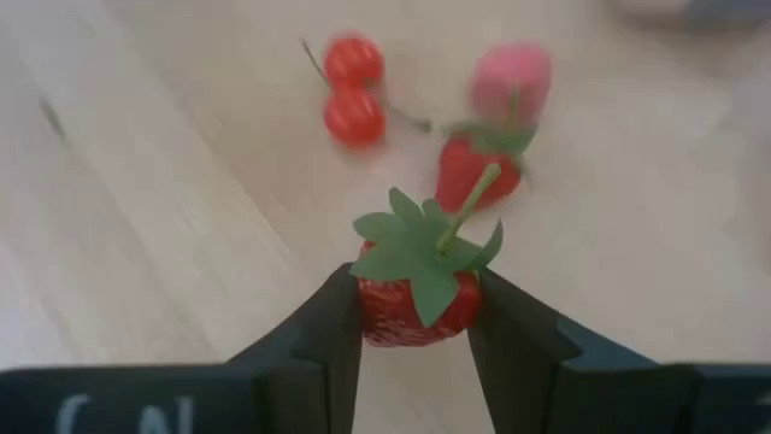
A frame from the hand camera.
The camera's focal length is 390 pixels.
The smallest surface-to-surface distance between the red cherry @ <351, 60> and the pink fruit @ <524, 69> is 39 millimeters.
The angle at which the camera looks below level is 77°.
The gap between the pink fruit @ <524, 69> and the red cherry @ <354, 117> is 40 millimeters.
